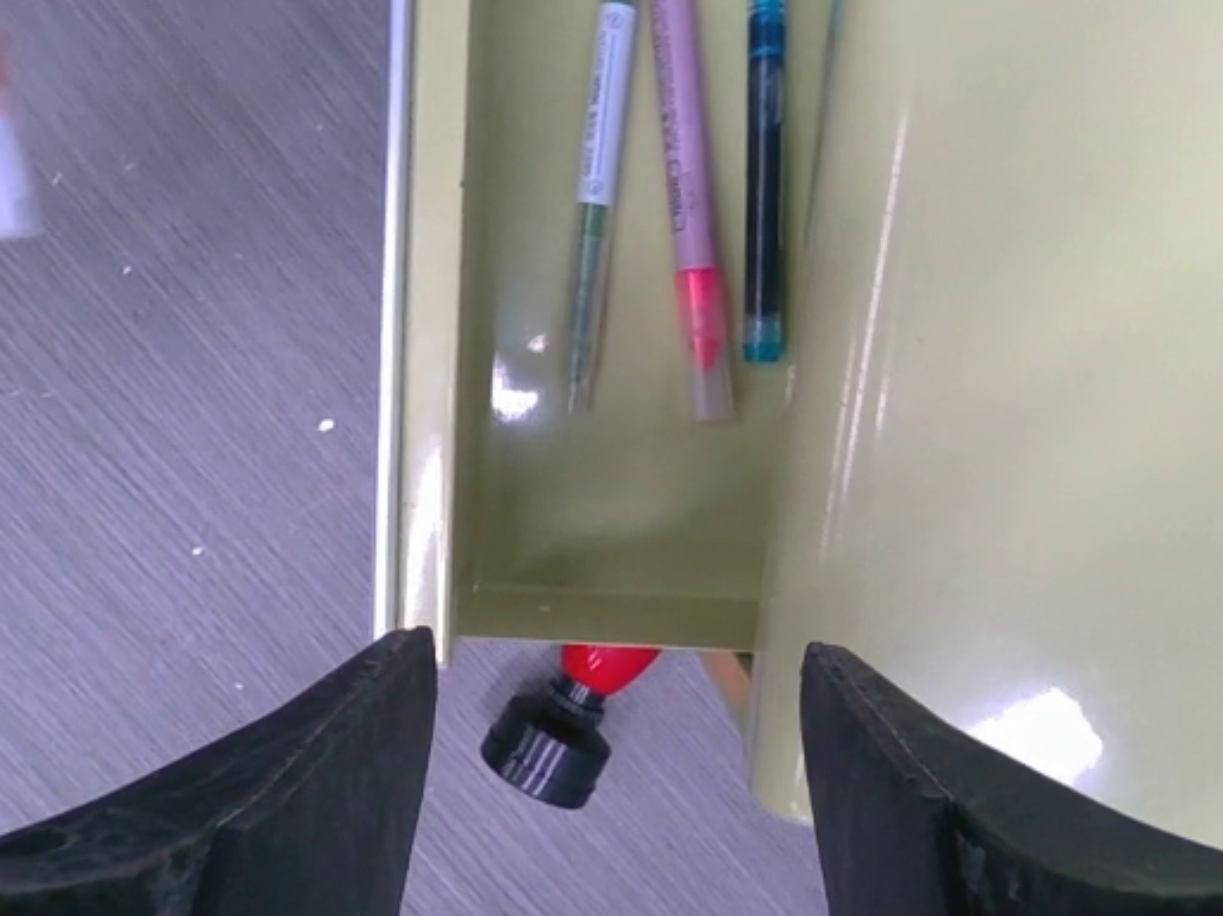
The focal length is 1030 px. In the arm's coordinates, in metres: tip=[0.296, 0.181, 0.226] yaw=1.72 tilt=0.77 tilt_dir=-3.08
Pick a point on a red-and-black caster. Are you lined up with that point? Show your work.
Red-and-black caster: at (546, 748)
Spot straight below the gripper: (577, 546)
Offset right in the image ≈ -0.009 m
Offset up in the image ≈ -0.071 m
Image right, in the arm's axes = (cos(yaw), sin(yaw)) = (cos(1.72), sin(1.72)) = (-0.149, 0.989)
Image up, in the arm's axes = (-sin(yaw), cos(yaw)) = (-0.989, -0.149)
Move = offset right × image right + offset up × image up = -0.009 × (-0.149, 0.989) + (-0.071) × (-0.989, -0.149) = (0.072, 0.002) m
New position = tip + move = (0.296, 0.181) + (0.072, 0.002) = (0.368, 0.183) m
Length of the move = √(0.072² + 0.002²) = 0.072 m
Lined up (within 0.02 m)? 0.072 ≥ 0.02, so no
